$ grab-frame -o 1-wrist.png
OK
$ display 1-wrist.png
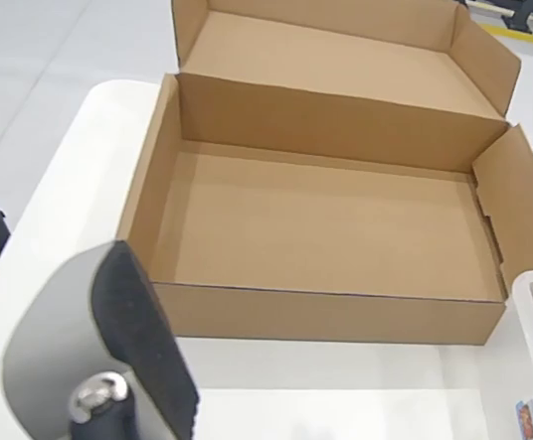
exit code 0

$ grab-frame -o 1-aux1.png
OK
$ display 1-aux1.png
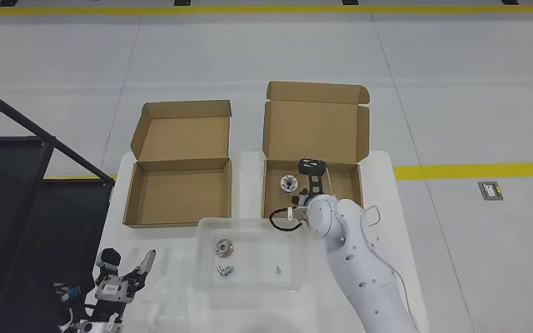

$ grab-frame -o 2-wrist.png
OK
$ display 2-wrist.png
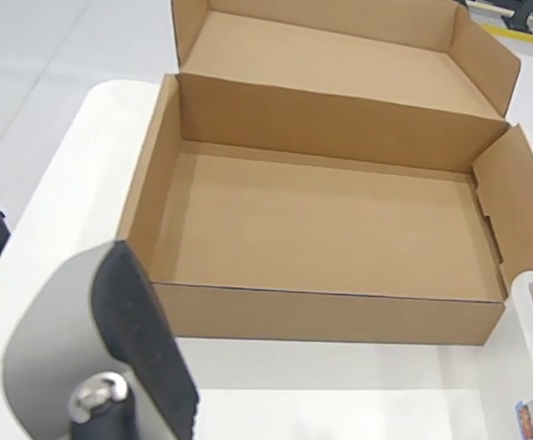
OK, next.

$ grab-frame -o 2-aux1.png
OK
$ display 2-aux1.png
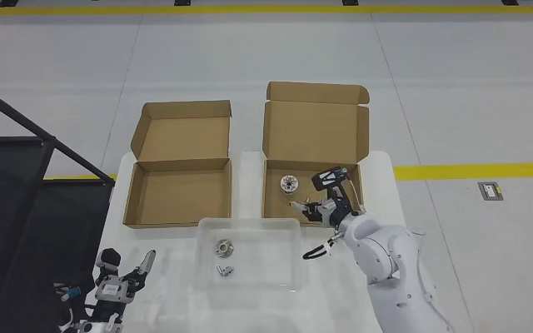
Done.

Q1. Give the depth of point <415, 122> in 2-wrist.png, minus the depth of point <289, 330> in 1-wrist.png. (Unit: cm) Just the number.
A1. 11.9

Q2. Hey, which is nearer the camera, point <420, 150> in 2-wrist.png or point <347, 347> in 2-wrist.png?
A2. point <347, 347> in 2-wrist.png

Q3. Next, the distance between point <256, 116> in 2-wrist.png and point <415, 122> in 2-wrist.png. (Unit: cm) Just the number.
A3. 14.8

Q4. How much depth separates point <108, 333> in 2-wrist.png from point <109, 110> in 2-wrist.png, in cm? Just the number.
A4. 39.2

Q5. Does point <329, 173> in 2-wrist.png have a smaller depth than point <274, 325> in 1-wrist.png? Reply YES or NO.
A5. NO

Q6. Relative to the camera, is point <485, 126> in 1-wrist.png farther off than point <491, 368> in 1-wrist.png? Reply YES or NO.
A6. YES

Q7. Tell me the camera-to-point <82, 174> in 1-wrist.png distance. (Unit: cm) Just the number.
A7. 42.7

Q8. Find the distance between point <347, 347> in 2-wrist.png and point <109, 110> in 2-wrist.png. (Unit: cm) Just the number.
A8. 31.8

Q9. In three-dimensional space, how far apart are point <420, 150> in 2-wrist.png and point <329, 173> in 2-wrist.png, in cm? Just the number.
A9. 9.6

